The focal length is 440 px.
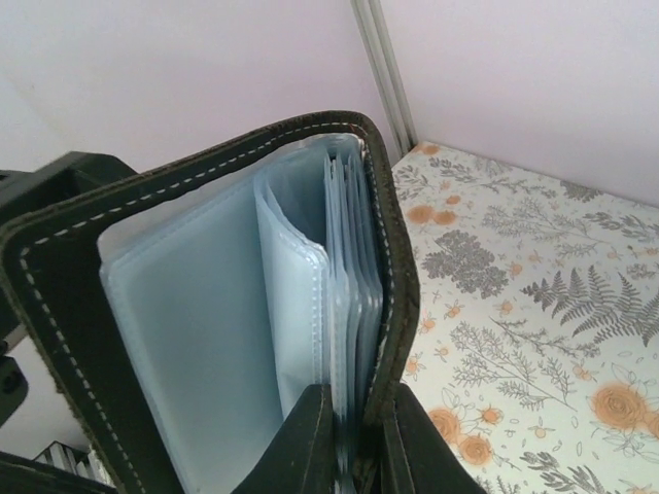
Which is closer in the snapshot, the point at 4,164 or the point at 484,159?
the point at 4,164

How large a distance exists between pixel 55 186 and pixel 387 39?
0.632m

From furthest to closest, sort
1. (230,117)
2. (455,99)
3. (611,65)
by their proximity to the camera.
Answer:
1. (455,99)
2. (230,117)
3. (611,65)

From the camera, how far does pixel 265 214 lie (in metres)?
0.095

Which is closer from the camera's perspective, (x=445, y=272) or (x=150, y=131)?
(x=150, y=131)

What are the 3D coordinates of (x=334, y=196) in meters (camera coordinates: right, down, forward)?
(0.001, -0.010, 0.089)

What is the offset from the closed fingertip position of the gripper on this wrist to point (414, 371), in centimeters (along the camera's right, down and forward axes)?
(9.1, 10.8, 40.9)

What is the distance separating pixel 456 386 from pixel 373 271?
0.439 m

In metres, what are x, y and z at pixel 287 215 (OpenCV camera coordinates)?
(-0.009, -0.007, 0.098)

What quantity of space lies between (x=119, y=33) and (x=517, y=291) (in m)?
0.537

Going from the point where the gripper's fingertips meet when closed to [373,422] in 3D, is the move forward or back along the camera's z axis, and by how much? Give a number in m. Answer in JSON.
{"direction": "back", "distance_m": 0.018}

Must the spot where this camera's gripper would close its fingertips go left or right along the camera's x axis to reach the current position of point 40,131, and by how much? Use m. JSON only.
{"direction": "left", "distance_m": 0.310}

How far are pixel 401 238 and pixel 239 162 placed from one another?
4.6cm

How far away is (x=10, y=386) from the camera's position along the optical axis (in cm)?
15.9

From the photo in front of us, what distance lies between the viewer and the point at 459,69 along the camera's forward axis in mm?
627

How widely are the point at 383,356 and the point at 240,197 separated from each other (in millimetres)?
48

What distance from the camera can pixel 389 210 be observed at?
0.085 metres

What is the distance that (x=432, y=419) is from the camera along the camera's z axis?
46.0 centimetres

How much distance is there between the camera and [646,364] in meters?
0.417

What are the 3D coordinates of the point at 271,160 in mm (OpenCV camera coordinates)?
(-14, -21, 106)

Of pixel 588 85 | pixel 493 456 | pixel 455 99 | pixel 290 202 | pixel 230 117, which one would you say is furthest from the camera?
pixel 455 99

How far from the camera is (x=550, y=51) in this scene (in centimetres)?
50.5

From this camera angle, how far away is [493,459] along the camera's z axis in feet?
1.355

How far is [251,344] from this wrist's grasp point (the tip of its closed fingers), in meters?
0.034

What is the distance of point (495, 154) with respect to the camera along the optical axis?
2.264 feet

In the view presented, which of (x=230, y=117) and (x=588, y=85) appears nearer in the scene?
(x=588, y=85)

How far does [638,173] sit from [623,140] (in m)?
0.049
